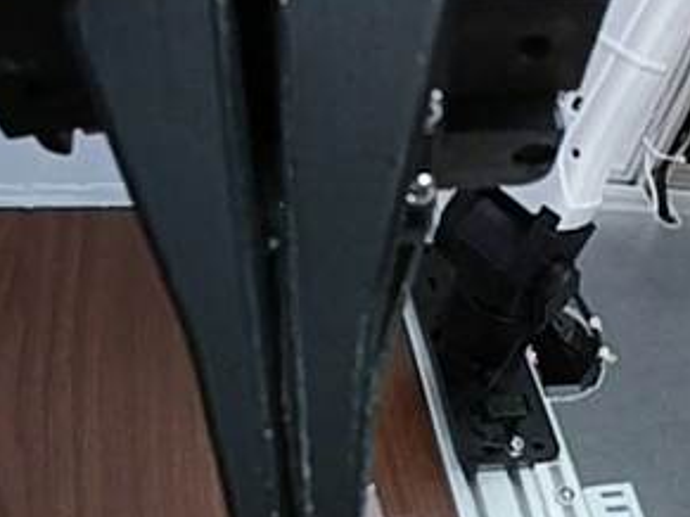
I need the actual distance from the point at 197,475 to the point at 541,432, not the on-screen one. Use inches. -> about 8.9 inches
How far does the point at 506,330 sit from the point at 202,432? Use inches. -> about 7.8 inches
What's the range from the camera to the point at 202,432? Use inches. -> about 18.8 inches
